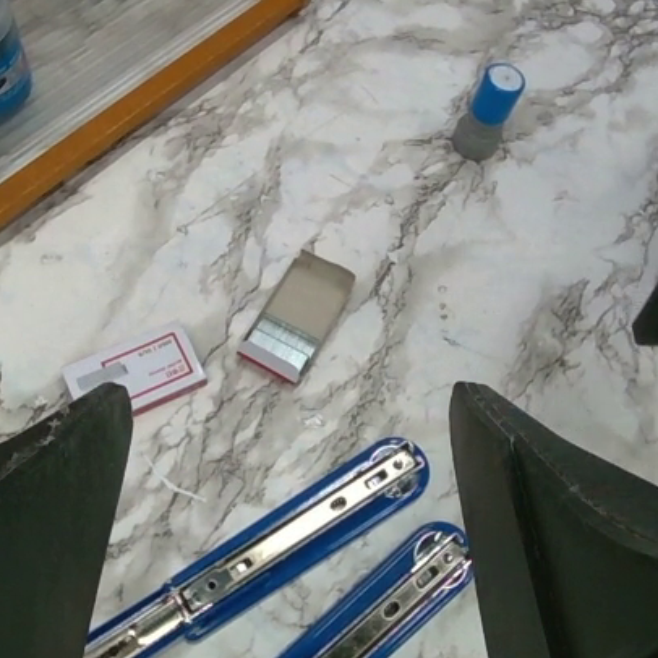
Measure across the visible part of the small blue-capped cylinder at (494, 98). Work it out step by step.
Physical size ≈ 4.0 cm
Endpoints: (483, 122), (512, 64)
Size in the image = sqrt((512 - 483)^2 + (122 - 64)^2) = 65 px
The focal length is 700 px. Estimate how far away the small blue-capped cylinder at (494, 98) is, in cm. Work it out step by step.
Distance = focal length * physical size / size in the image = 700 * 4.0 / 65 = 43.1 cm
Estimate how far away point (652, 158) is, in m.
0.522
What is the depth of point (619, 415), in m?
0.422
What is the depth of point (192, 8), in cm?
51.9
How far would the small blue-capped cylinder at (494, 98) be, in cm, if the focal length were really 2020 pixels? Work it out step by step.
Distance = focal length * physical size / size in the image = 2020 * 4.0 / 65 = 124.3 cm
